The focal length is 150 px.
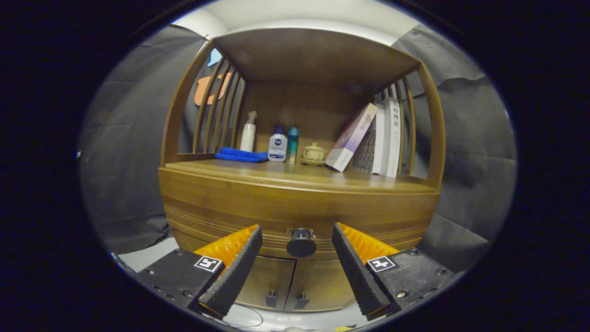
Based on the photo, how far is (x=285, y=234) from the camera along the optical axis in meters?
0.198

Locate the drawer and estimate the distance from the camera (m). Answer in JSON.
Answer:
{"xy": [295, 207], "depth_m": 0.197}

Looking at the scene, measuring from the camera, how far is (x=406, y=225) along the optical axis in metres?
0.206

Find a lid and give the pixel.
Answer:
(314,146)

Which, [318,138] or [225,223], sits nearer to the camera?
[225,223]

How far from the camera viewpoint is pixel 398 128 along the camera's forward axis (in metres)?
0.348

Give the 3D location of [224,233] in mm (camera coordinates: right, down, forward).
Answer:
(-121, 122, 195)

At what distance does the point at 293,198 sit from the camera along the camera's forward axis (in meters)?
0.196

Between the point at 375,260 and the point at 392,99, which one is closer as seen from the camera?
the point at 375,260

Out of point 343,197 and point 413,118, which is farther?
point 413,118

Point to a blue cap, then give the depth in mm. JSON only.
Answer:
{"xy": [279, 130], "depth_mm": 520}

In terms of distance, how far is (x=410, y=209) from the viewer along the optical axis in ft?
0.664

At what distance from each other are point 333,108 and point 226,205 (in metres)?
0.561

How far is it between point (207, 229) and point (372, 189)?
0.280 metres

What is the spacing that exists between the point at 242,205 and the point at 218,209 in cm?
4.3

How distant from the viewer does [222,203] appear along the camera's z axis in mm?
196

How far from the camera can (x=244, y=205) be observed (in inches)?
7.74

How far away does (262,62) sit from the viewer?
0.396 metres

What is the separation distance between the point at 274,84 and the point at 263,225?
614 mm

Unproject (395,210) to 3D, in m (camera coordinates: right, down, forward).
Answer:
(0.161, 0.081, 0.201)

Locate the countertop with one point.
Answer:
(295, 177)
